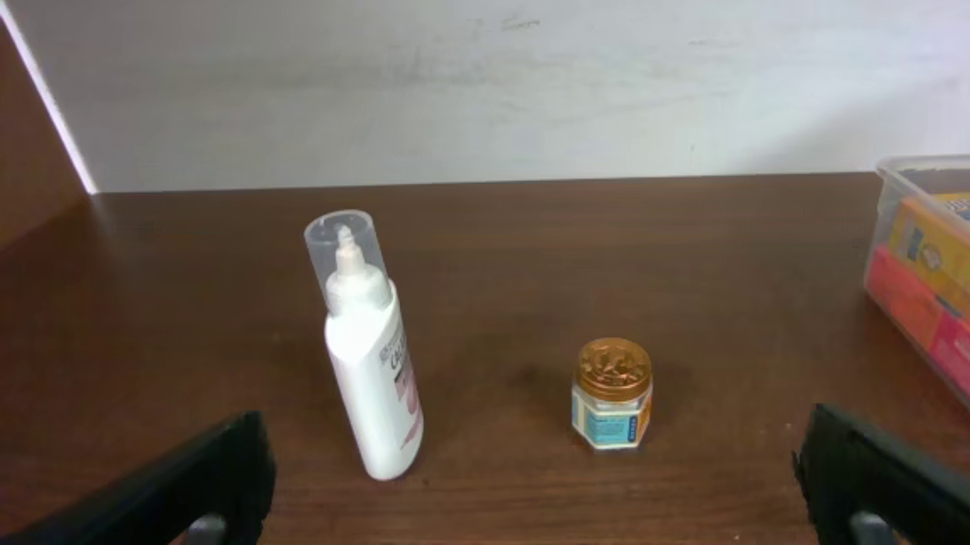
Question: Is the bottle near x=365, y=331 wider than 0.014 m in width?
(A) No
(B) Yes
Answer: (B) Yes

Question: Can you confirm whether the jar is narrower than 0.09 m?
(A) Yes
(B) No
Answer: (A) Yes

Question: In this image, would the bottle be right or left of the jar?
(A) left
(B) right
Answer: (A) left

